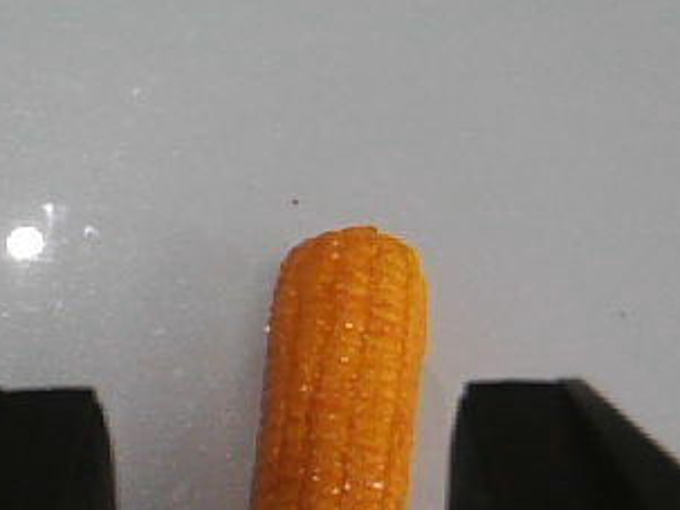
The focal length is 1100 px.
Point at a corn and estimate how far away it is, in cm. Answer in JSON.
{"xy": [348, 304], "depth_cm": 29.6}
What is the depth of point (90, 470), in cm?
10.0
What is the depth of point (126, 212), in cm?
36.3
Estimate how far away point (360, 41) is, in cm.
41.0
